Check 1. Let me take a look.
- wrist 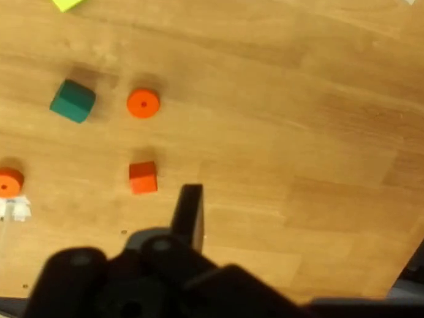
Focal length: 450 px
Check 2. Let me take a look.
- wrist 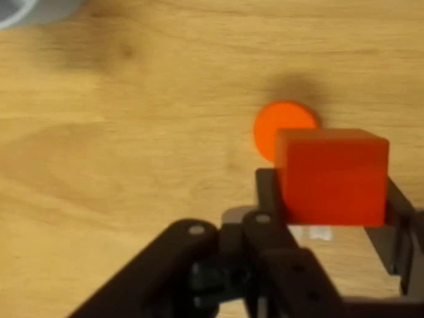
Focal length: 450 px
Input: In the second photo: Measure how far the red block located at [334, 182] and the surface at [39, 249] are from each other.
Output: About 10.5 in.
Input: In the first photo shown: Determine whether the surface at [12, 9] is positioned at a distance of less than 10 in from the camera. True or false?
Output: False.
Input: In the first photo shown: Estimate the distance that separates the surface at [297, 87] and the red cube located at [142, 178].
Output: About 9.2 in.
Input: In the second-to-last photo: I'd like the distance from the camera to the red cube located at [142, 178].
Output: About 22.9 in.
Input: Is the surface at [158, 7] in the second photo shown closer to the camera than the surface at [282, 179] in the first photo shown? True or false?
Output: True.
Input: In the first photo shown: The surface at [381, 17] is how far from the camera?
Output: About 21.4 in.
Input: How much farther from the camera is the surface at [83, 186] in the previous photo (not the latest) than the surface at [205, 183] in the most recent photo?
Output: 12.9 in.
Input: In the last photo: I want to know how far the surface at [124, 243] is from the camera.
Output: About 12.5 in.
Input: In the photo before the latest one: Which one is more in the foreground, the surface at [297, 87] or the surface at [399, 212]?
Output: The surface at [297, 87].
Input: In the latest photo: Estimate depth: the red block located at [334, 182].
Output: About 5.5 in.
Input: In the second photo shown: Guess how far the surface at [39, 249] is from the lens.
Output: About 13.4 in.
